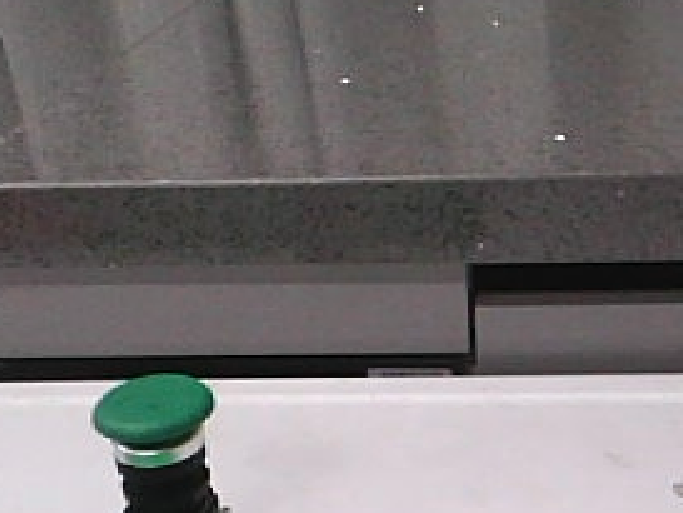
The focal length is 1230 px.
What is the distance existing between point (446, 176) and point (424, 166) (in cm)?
1.8

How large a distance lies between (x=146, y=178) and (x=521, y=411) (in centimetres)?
19.0

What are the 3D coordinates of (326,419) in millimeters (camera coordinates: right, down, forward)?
(-7, 70, 530)

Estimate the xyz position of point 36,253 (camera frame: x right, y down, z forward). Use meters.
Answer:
(-0.133, -0.001, 0.552)

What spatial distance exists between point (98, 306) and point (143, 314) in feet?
0.067

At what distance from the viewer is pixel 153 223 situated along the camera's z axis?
1.769 ft

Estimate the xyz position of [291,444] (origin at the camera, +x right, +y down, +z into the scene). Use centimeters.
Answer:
(-2.1, 7.9, 51.5)

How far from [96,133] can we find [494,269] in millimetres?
207

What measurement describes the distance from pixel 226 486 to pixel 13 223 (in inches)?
6.06

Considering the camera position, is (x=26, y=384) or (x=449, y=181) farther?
(x=26, y=384)

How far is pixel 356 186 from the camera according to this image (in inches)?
20.50

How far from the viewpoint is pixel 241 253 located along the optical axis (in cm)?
53.9

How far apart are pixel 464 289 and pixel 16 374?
0.218 meters

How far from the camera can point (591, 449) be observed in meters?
0.490

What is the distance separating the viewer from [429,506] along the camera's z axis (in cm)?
46.3

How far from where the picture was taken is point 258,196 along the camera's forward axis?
52.8 centimetres

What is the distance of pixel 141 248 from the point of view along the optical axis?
1.787ft

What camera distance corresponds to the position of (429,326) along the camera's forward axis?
1.830 feet

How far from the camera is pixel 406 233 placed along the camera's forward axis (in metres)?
0.526
